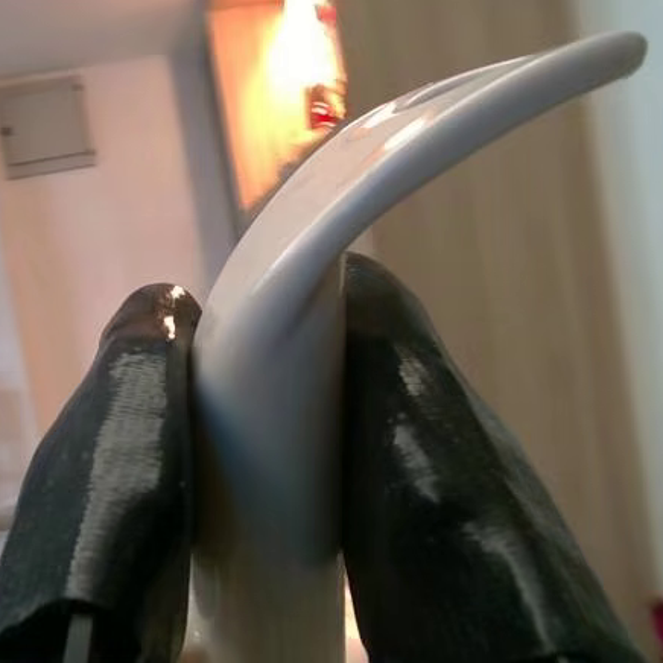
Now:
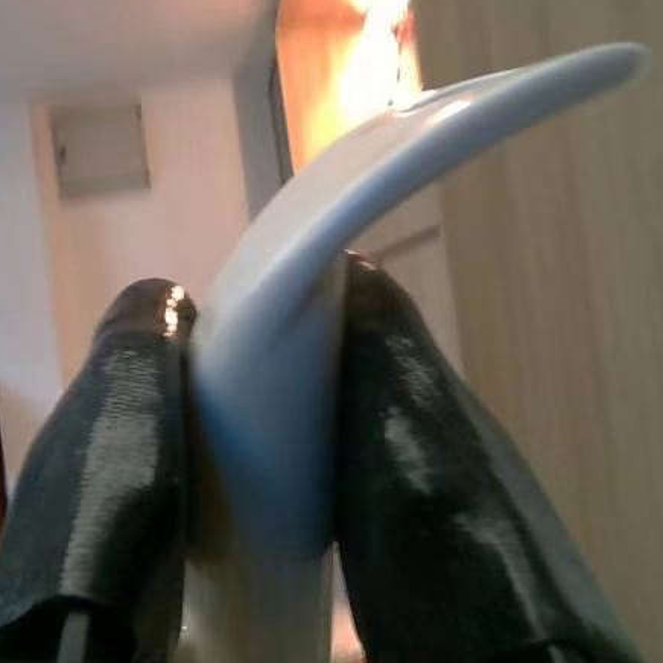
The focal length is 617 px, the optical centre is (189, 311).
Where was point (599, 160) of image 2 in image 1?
hidden
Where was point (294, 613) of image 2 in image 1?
on the gripper
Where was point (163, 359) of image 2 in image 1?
on the gripper
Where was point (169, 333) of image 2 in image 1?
on the gripper
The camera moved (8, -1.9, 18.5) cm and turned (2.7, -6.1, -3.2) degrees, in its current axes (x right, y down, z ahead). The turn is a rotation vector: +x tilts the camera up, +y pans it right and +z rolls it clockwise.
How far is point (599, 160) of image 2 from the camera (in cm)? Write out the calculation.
Same point in image 1: hidden, so can't triangulate
Depth by eye ≈ 86.8 cm
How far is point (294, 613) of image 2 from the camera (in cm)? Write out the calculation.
Same point in image 1: it moves with the camera, so can't triangulate
Depth by eye ≈ 8.1 cm
